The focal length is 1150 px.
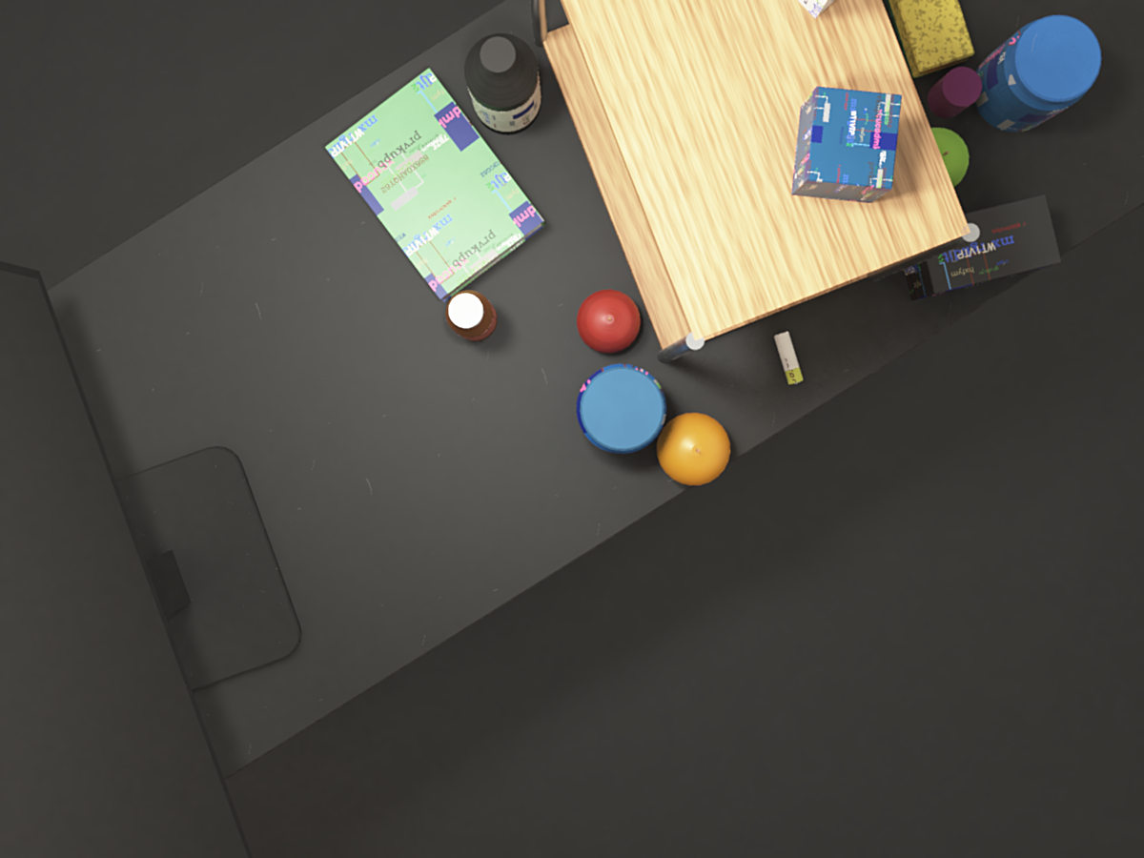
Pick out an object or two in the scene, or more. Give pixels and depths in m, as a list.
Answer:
- book [436,185]: 1.093 m

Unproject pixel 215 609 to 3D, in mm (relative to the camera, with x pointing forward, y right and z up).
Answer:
(1125, -348, -176)

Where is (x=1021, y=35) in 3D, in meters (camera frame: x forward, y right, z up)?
(1.020, 0.398, 0.348)

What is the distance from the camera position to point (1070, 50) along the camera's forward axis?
3.336 ft

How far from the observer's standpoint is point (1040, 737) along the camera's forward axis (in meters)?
1.816

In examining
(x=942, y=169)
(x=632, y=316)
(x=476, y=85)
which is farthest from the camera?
(x=632, y=316)

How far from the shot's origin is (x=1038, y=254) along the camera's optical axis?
1.056 metres

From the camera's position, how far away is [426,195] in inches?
43.02

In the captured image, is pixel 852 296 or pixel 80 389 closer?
pixel 80 389

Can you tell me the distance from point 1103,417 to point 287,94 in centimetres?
137.2

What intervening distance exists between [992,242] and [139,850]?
876 mm

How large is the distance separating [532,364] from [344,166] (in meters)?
0.259

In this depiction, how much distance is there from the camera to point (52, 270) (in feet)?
5.903

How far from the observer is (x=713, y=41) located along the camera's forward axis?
84.2 centimetres

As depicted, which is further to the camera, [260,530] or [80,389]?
[260,530]

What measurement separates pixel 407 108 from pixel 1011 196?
59.3 cm

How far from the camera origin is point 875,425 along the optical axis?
71.08 inches

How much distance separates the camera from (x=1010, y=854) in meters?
1.820
